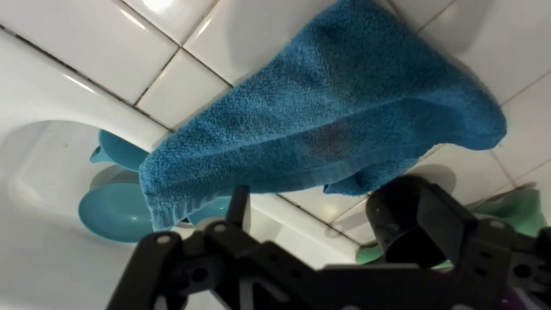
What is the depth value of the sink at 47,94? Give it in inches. 8.2
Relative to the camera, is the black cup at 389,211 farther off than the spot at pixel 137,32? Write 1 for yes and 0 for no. 1
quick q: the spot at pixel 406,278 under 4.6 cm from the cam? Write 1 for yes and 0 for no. 0
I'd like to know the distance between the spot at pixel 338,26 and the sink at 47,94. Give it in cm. 19.3
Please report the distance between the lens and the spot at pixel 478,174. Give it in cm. 32.2
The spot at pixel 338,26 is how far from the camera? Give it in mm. 197
